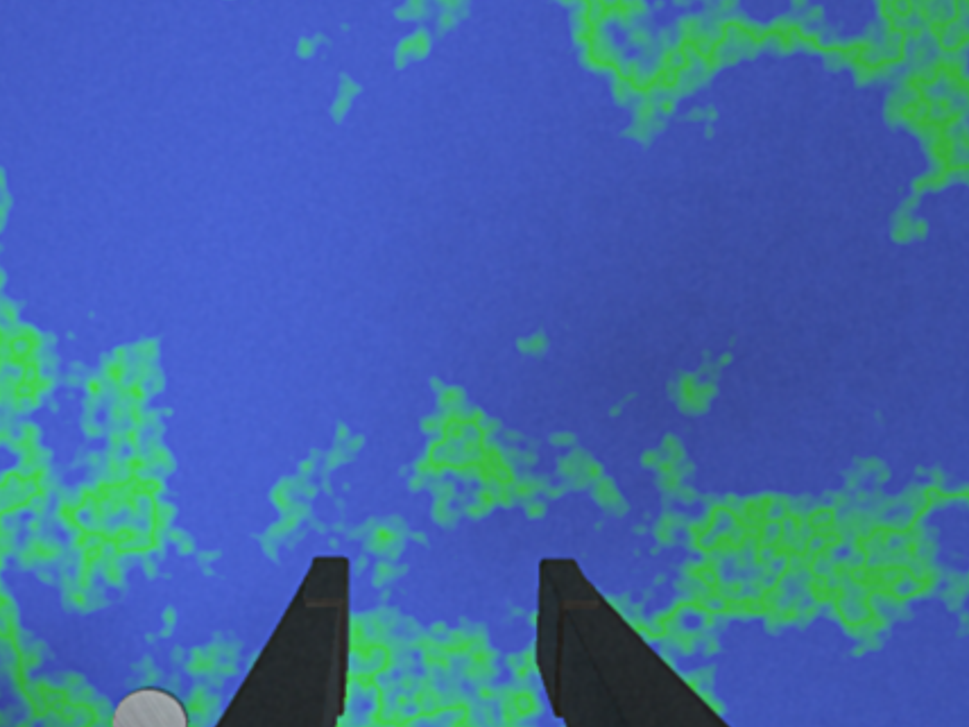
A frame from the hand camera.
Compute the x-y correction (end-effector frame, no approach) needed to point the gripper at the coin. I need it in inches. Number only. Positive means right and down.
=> [-2.7, 2.4]
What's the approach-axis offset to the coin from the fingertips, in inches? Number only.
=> 2.7
